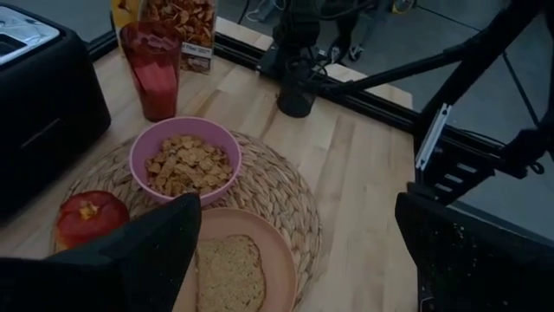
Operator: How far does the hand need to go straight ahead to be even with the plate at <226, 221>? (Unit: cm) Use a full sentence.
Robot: The approach-axis offset between the TCP and the plate at <226, 221> is 26.0 centimeters.
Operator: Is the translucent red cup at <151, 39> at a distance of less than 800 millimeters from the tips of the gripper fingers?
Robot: Yes.
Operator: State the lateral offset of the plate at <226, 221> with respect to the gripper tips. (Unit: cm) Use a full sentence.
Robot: Seen from the wrist camera, the plate at <226, 221> is offset from the fingertips by 8.9 centimeters to the left.
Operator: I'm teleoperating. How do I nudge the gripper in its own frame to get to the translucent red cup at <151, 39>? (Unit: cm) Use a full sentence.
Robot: The hand-frame displacement from the fingertips to the translucent red cup at <151, 39> is 21.5 centimeters to the left, 8.2 centimeters up and 38.2 centimeters forward.
